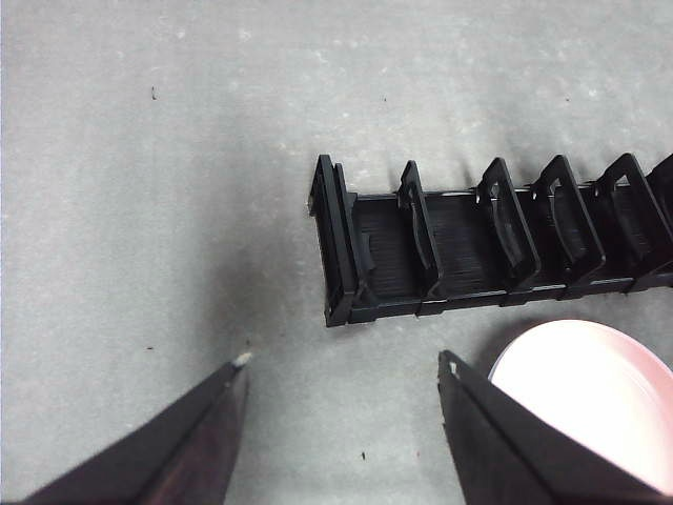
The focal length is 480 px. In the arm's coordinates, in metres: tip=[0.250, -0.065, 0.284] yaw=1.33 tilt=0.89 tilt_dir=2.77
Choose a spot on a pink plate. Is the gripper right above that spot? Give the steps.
Pink plate: at (578, 384)
Going straight down, the gripper lands at: (289, 472)
Offset right in the picture ≈ 0.248 m
Offset up in the picture ≈ 0.074 m
Picture right, in the arm's axes = (cos(yaw), sin(yaw)) = (cos(1.33), sin(1.33)) = (0.238, 0.971)
Picture up, in the arm's axes = (-sin(yaw), cos(yaw)) = (-0.971, 0.238)
Move = offset right × picture right + offset up × picture up = 0.248 × (0.238, 0.971) + 0.074 × (-0.971, 0.238) = (-0.013, 0.258) m
New position = tip + move = (0.250, -0.065) + (-0.013, 0.258) = (0.237, 0.193) m
Distance to move = √((-0.013)² + 0.258²) = 0.258 m
Lined up (within 0.02 m)? 0.258 ≥ 0.02, so no
